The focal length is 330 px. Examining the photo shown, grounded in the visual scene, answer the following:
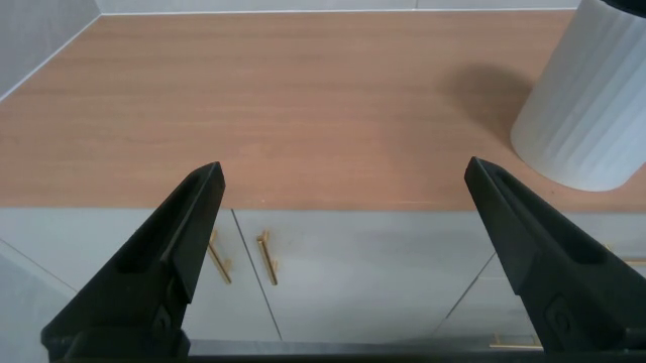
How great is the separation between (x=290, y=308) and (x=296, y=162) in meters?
0.47

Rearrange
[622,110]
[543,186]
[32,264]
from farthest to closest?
[32,264] → [543,186] → [622,110]

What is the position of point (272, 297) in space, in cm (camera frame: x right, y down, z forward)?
(-11.1, 25.3, 72.8)

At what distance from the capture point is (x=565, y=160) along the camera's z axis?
0.41 metres

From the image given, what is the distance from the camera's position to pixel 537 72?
64.0cm

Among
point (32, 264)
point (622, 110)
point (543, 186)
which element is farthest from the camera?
point (32, 264)

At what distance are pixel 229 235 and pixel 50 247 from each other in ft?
1.01

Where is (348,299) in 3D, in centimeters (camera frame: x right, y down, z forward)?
(6.3, 26.1, 73.8)

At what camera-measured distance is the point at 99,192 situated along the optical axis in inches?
17.05

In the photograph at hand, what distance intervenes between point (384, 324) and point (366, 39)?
740 mm

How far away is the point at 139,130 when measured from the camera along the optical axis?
0.51 meters

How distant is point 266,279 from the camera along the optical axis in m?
0.64

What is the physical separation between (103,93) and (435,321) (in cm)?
93.5

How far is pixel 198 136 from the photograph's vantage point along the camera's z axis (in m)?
0.50

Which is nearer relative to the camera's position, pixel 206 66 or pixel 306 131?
pixel 306 131

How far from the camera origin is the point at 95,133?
0.51 metres

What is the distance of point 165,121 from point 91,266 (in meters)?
0.31

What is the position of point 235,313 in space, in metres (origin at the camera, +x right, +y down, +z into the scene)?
(-0.219, 0.327, 0.827)

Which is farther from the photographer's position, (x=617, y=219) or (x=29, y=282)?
(x=29, y=282)

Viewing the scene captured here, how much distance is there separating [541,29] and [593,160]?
548 millimetres

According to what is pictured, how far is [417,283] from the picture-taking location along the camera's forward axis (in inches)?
25.79

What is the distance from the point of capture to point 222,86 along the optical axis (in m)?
0.59
